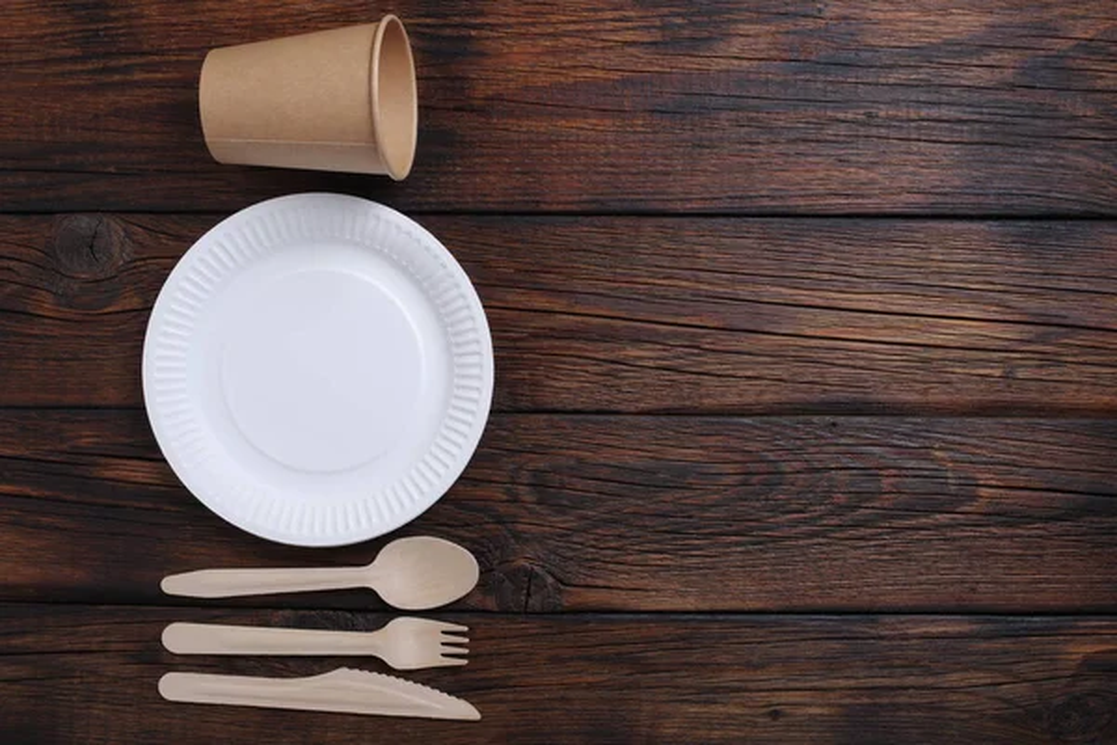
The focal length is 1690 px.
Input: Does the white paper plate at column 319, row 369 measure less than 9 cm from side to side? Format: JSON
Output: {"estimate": false}
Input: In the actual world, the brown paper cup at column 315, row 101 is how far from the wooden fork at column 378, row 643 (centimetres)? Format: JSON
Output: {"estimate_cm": 27}
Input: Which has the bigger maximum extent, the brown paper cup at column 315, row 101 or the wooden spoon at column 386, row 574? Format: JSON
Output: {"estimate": "wooden spoon"}
